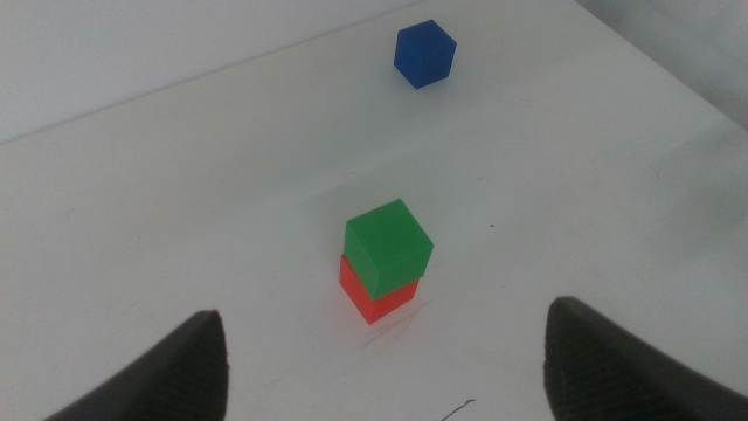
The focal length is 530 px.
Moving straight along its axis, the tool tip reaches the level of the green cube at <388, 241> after 25.7 cm.
